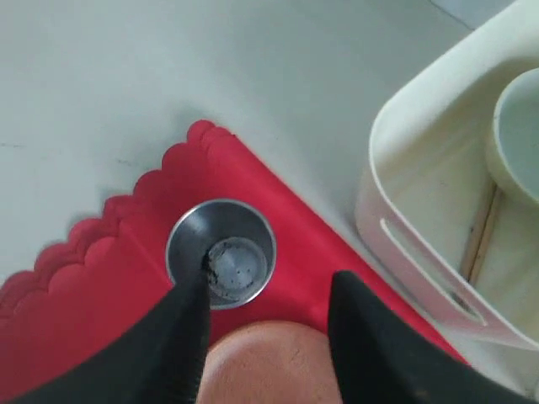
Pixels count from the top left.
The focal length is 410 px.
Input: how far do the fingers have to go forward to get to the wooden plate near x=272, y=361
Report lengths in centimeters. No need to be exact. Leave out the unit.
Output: 16
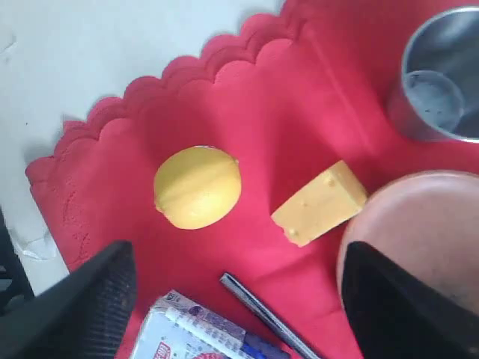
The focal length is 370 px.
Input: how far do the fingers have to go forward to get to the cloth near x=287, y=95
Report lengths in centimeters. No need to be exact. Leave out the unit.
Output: 20
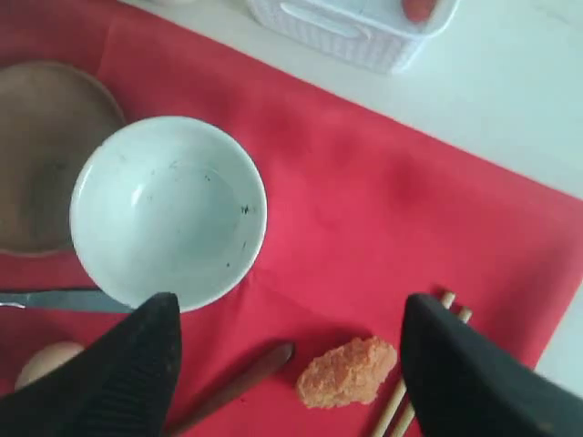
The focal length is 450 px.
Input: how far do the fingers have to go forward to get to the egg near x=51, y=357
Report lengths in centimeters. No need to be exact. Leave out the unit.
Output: 15
